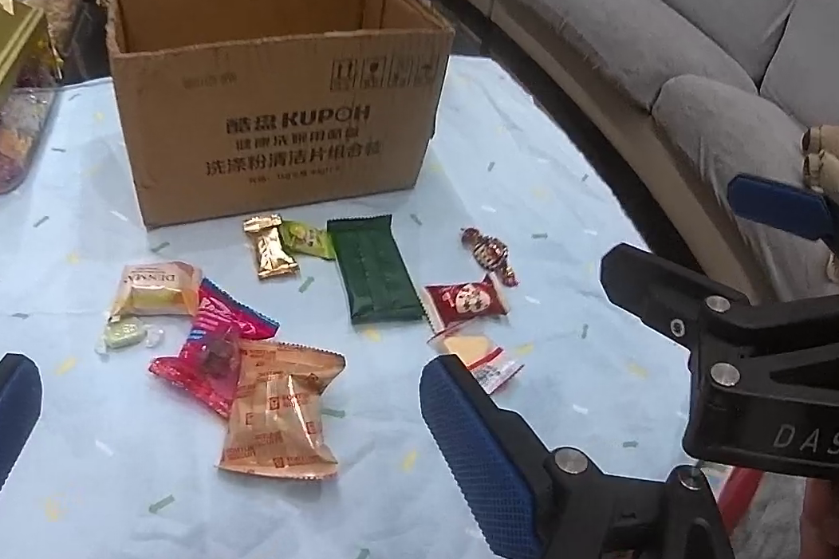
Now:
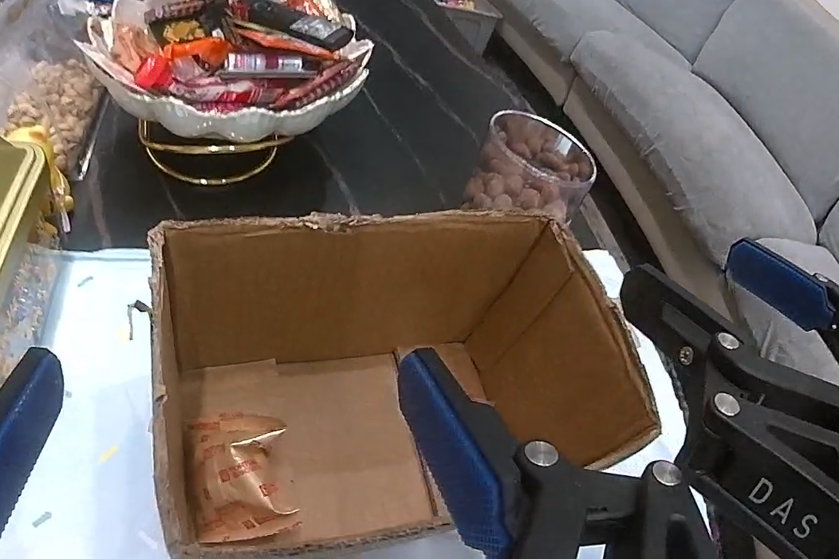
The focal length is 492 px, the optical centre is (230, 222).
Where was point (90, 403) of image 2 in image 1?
[78, 151]
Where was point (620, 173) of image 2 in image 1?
[544, 57]
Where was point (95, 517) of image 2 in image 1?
[81, 209]
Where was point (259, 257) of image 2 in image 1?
[173, 0]
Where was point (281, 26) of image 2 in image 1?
out of view
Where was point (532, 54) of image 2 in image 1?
out of view
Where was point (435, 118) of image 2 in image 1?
out of view
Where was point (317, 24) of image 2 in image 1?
out of view
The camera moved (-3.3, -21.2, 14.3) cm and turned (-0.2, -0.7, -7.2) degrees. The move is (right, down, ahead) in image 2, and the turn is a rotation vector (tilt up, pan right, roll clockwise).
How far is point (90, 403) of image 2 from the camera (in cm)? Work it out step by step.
In image 1: (78, 151)
Lens distortion: too large to triangulate
Depth by eye ≈ 31.4 cm
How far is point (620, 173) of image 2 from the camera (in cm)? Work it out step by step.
In image 1: (544, 57)
Lens distortion: too large to triangulate
Depth by eye ≈ 89.6 cm
